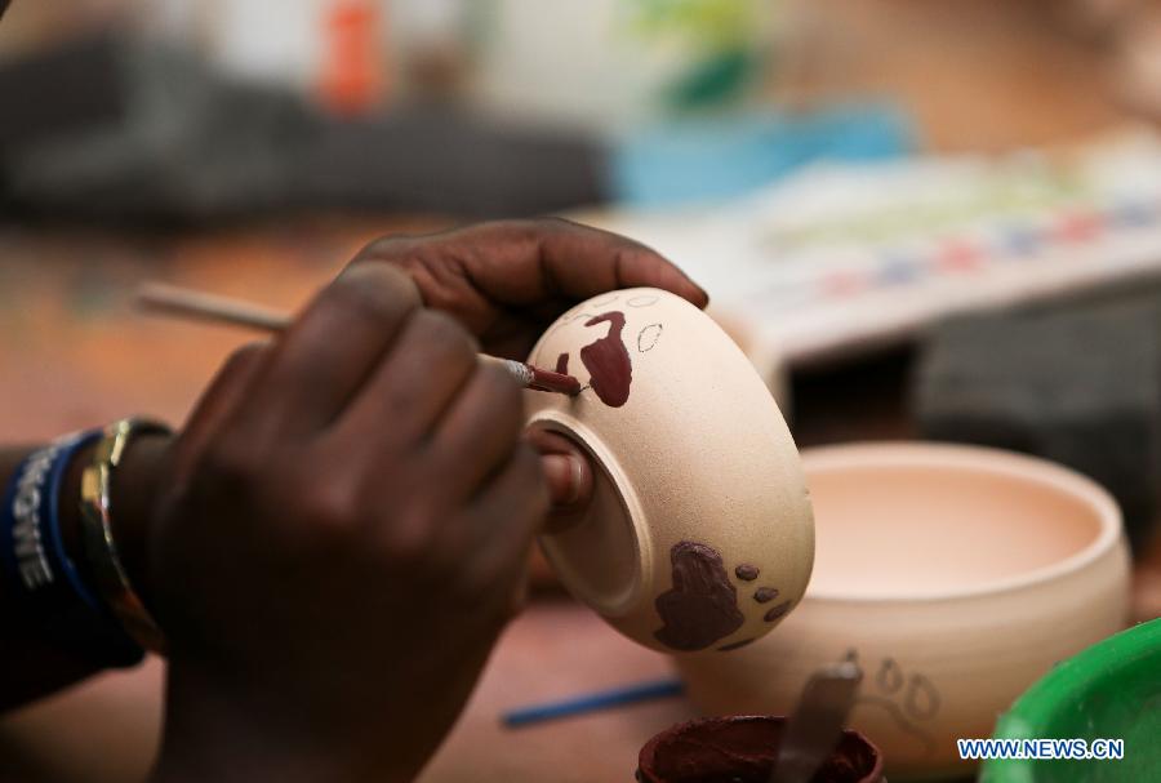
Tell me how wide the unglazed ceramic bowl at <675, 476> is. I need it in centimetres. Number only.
11.2
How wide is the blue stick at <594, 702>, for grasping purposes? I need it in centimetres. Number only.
0.7
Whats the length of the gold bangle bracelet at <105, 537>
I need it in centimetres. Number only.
7.1
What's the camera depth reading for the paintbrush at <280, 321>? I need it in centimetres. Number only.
69.3
